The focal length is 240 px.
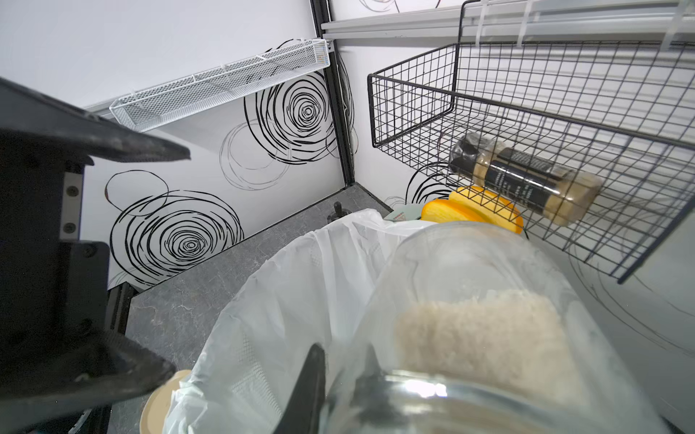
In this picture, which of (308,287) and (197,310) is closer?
(308,287)

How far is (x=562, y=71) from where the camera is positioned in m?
0.259

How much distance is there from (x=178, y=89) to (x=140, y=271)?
0.486m

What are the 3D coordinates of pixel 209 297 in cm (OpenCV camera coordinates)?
(-32.1, 18.5, 59.3)

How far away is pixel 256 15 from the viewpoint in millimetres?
551

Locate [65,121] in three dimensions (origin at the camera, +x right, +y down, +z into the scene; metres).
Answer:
(-0.105, -0.034, 0.092)

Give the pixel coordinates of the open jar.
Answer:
(470, 263)

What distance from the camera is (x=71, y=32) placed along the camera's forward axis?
43.4 centimetres

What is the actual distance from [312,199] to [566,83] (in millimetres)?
693

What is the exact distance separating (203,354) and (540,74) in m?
0.425

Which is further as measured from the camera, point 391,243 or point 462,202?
point 462,202

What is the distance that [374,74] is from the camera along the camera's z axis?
278 mm

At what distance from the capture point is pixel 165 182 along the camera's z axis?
61.9cm

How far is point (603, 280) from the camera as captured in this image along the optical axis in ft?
1.096

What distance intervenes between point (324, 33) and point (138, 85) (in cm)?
43.6

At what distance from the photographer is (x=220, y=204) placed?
71.1 centimetres

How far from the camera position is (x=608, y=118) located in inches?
9.56
